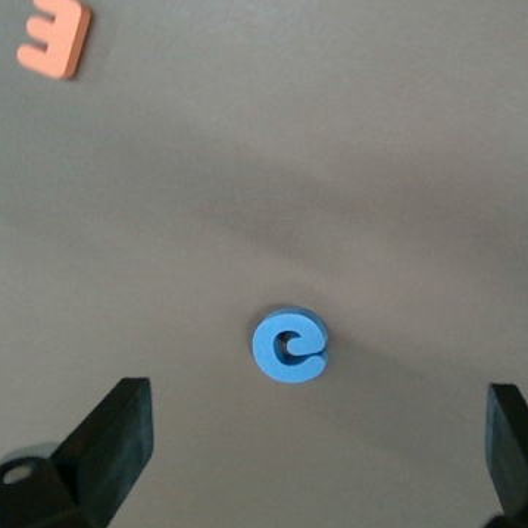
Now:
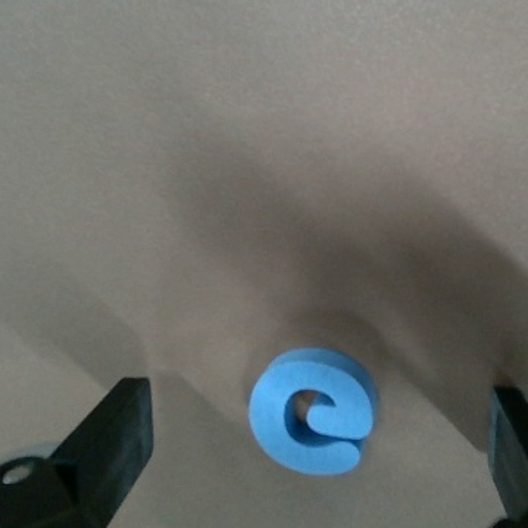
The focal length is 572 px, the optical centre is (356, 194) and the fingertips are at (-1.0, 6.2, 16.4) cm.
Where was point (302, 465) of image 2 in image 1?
[287, 376]
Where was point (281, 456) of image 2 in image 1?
[273, 372]
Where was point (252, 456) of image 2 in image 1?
[254, 375]
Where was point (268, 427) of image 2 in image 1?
[265, 355]
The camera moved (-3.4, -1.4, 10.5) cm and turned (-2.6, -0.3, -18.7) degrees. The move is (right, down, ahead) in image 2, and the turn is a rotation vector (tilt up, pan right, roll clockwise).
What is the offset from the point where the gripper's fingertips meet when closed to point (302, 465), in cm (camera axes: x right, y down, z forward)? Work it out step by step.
In image 1: (287, 376)
Lens distortion: small
With the camera's turn undone = (287, 376) rotated by (2.6, 0.3, 18.7) degrees = (241, 317)
Parallax in y = 317 − 465 = -148 px
Pixels from centre = 317 − 194 = 123 px
Depth = (focal length × move down − pixels from centre × move ahead) / parallax = (572 × (-1.4) − 123 × 10.5) / (-148) = (-800.8 − 1291.5) / (-148) = -2092.3 / (-148) = 14.1 cm
Right of the camera = (x − centre x) × depth / focal length = (302 − 356) × 14.1 / 572 = -1.3 cm
Down from the camera = (y − centre y) × depth / focal length = (465 − 194) × 14.1 / 572 = 6.7 cm
From the fingertips = (right, down, depth) − fingertips = (-1.3, 6.7, 14.1) − (-1.0, 6.2, 16.4) = (-0.3, 0.5, -2.3) cm
Between the fingers? yes
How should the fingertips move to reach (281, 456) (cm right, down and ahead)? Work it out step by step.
In image 1: (273, 372)
Lens distortion: small
With the camera's turn undone = (273, 372) rotated by (2.6, 0.3, 18.7) degrees = (229, 309)
Parallax in y = 309 − 456 = -147 px
Pixels from centre = 309 − 194 = 115 px
Depth = (focal length × move down − pixels from centre × move ahead) / parallax = (572 × (-1.4) − 115 × 10.5) / (-147) = (-800.8 − 1207.5) / (-147) = -2008.3 / (-147) = 13.7 cm
Right of the camera = (x − centre x) × depth / focal length = (281 − 356) × 13.7 / 572 = -1.8 cm
Down from the camera = (y − centre y) × depth / focal length = (456 − 194) × 13.7 / 572 = 6.3 cm
From the fingertips = (right, down, depth) − fingertips = (-1.8, 6.3, 13.7) − (-1.0, 6.2, 16.4) = (-0.8, 0.1, -2.7) cm
Between the fingers? maybe
